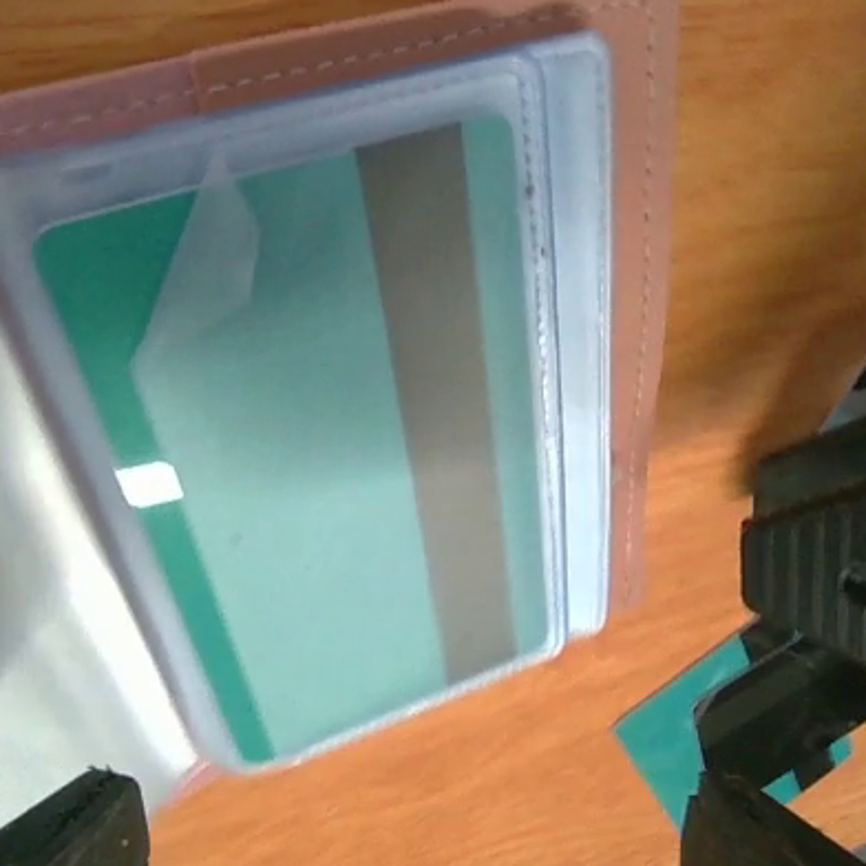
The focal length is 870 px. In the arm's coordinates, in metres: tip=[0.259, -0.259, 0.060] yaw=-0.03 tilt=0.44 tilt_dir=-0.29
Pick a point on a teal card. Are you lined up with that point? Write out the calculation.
Teal card: at (308, 456)
Going straight down, the gripper lands at: (308, 623)
Offset right in the picture ≈ 0.001 m
Offset up in the picture ≈ 0.027 m
Picture right, in the arm's axes = (cos(yaw), sin(yaw)) = (cos(-0.03), sin(-0.03)) = (1.000, -0.030)
Picture up, in the arm's axes = (-sin(yaw), cos(yaw)) = (0.030, 1.000)
Move = offset right * picture right + offset up * picture up = 0.001 * (1.000, -0.030) + 0.027 * (0.030, 1.000) = (0.002, 0.027) m
Target = tip + move = (0.259, -0.259) + (0.002, 0.027) = (0.261, -0.232) m
Length of the move = sqrt(0.002^2 + 0.027^2) = 0.027 m
Lined up (within 0.02 m)? 0.027 >= 0.02, so no
